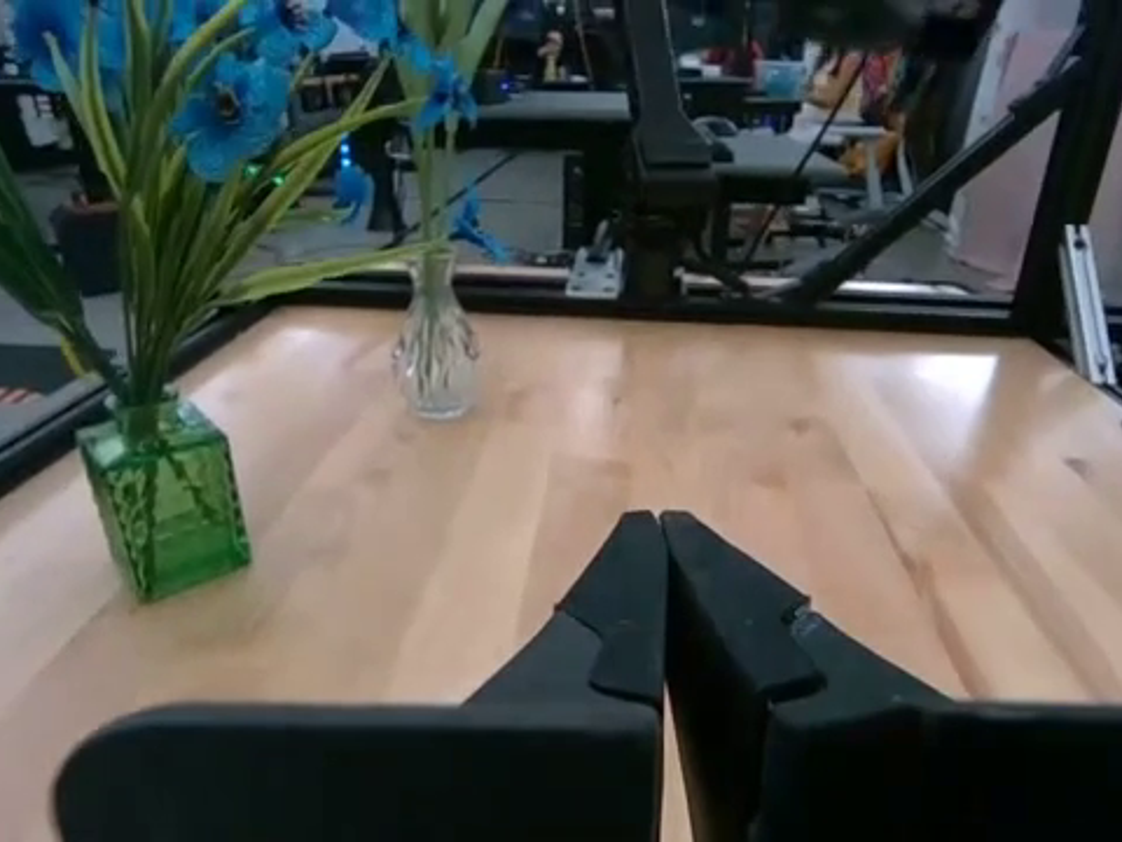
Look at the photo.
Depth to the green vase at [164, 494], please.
348 mm.

